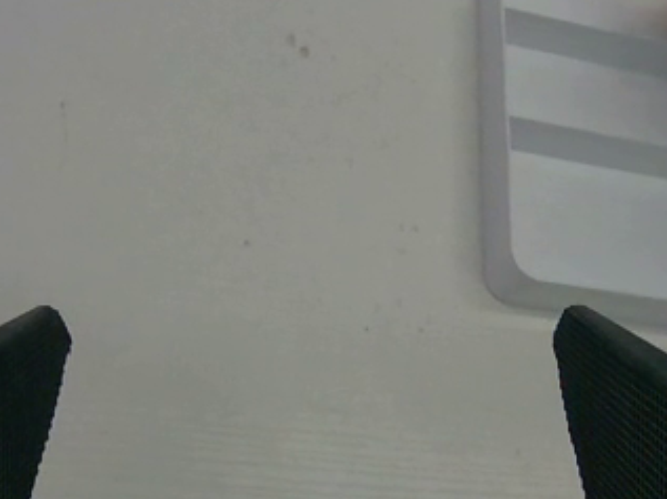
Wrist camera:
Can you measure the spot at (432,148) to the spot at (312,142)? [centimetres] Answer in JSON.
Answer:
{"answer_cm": 7}
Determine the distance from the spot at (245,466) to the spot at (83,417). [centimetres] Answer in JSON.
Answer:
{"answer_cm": 8}
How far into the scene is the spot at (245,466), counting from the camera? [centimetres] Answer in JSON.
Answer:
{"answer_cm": 38}
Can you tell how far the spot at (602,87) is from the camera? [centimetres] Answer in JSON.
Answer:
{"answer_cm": 53}
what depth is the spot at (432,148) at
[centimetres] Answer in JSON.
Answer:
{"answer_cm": 48}
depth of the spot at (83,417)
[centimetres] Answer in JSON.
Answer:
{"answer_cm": 38}
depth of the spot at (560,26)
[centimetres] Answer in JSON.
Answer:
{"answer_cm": 51}
